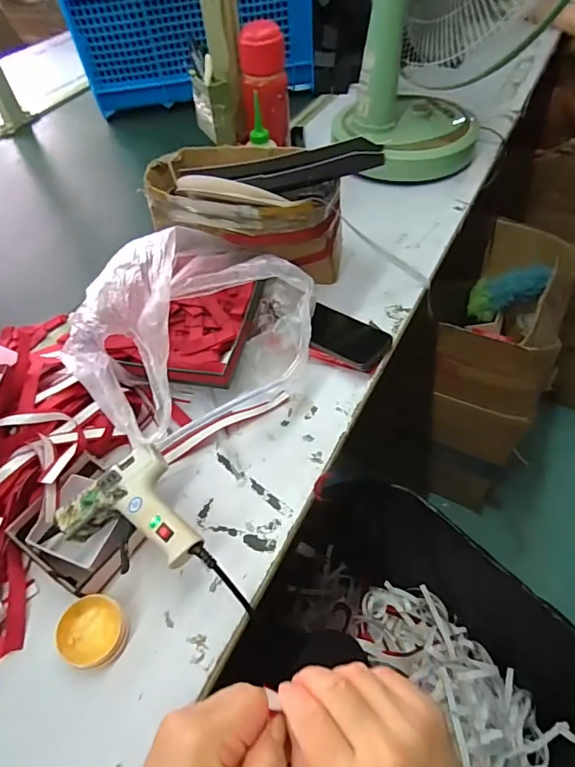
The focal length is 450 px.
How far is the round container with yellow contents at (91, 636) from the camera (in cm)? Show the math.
Edges: (91, 594), (91, 669)
True size ≈ 6.3 cm
Apparent size = 669 − 594 = 75 px
Depth = focal length × true size / apparent size = 450 × 6.3 / 75 = 37.8 cm
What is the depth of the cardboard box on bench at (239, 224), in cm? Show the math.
Edges: (146, 168), (341, 233)
True size ≈ 29.1 cm
Apparent size = √((341 − 146)² + (233 − 168)²) = 206 px
Depth = focal length × true size / apparent size = 450 × 29.1 / 206 = 63.6 cm
